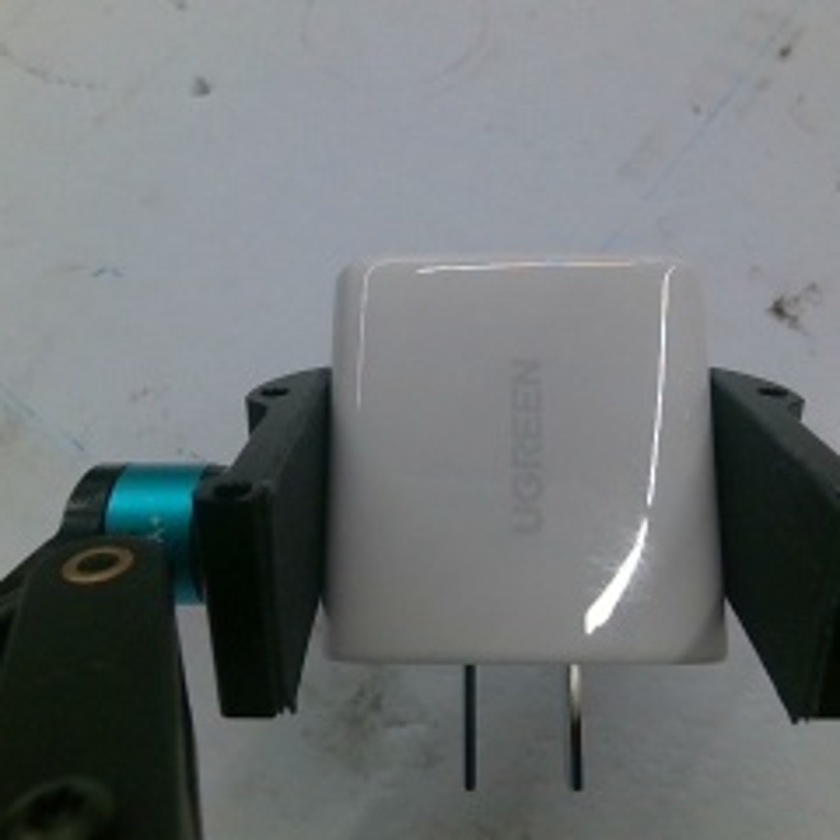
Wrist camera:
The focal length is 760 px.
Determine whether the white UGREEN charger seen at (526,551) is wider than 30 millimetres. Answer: yes
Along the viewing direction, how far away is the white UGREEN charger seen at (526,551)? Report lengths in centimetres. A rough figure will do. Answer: 9 centimetres
